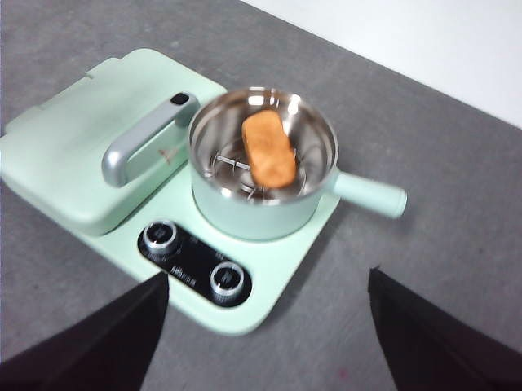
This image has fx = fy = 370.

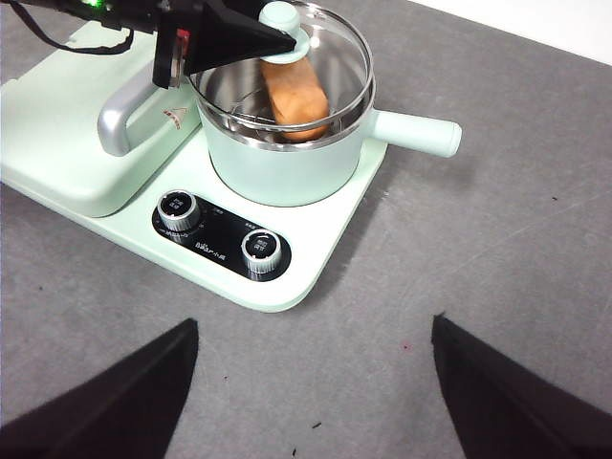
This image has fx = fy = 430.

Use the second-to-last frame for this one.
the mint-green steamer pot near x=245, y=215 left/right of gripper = left
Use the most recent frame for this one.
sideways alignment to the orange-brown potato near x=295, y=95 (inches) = 0.6 to the left
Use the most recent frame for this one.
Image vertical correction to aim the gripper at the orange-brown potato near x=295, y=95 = up
